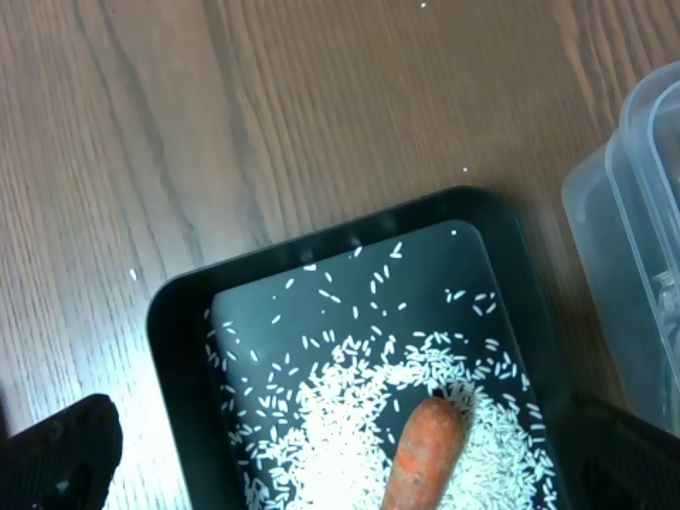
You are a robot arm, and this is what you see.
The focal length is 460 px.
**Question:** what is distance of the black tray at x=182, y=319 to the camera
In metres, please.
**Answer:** 0.251 m.

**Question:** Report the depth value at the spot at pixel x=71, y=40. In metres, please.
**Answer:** 0.288 m.

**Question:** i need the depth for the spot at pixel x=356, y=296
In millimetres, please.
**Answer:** 254 mm.

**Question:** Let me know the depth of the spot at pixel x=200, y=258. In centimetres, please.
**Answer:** 26.9 cm.

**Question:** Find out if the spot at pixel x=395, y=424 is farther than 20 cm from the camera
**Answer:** Yep.

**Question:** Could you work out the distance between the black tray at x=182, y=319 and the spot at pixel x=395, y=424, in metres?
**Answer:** 0.130 m.

